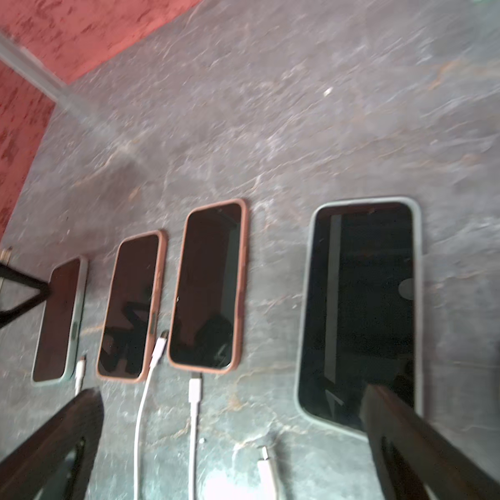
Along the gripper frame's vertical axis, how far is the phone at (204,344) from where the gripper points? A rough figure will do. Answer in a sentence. For the arm to point straight at the phone at (204,344), its up/down shift in the end effector's frame is 4 in down.
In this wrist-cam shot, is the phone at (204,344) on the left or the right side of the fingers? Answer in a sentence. To bring the tool in line with the phone at (204,344), nudge it left.
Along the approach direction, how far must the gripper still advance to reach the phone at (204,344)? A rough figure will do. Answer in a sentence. To be level with the phone at (204,344), the gripper must still advance 5 in.
